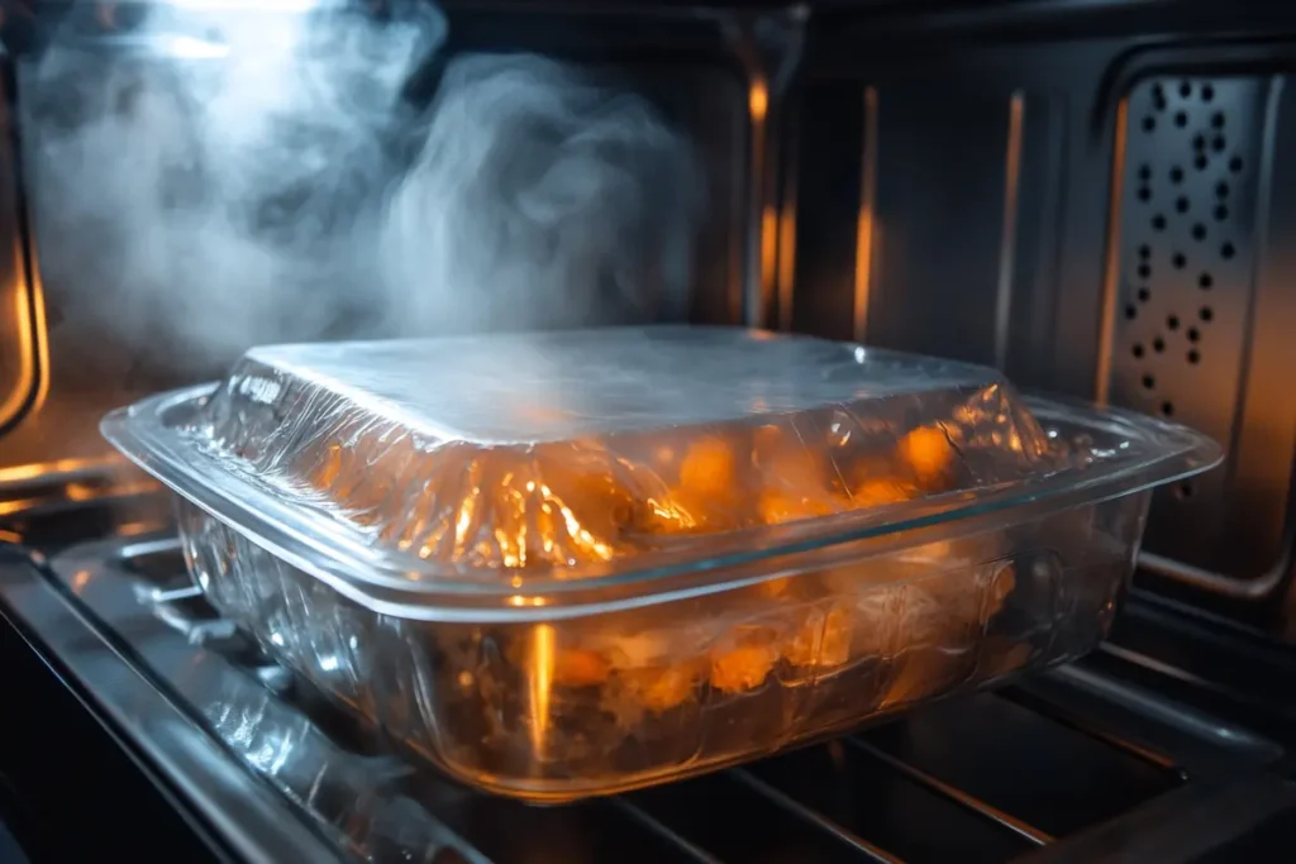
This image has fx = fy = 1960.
**Question:** Please tell me whether the glass baking dish seen at x=647, y=536 or the perforated metal panel seen at x=1187, y=280 is farther from the camera. Tell me briefly.
**Answer:** I think the perforated metal panel.

**Question:** i need the depth for the metal rack bar seen at x=956, y=793
Tell me briefly.
**Answer:** About 56.9 cm.

